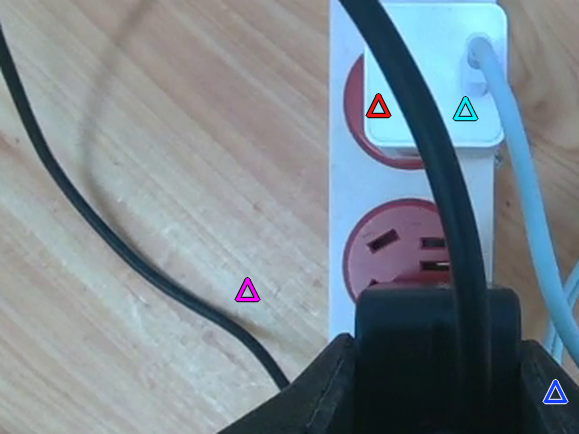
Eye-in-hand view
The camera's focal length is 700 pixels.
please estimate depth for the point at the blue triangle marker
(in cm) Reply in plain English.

In camera coordinates, the point at the blue triangle marker has a depth of 10.5 cm.

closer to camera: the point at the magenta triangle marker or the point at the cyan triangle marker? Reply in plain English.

Of the point at the magenta triangle marker and the point at the cyan triangle marker, nearest the camera position is the point at the cyan triangle marker.

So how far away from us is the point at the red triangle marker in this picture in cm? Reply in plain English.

The image puts the point at the red triangle marker at a depth of 16.0 cm.

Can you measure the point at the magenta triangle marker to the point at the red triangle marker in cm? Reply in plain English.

Between the point at the magenta triangle marker and the point at the red triangle marker, the distance is 9.2 cm.

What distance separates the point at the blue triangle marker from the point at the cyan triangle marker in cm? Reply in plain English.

The distance of the point at the blue triangle marker from the point at the cyan triangle marker is about 7.1 cm.

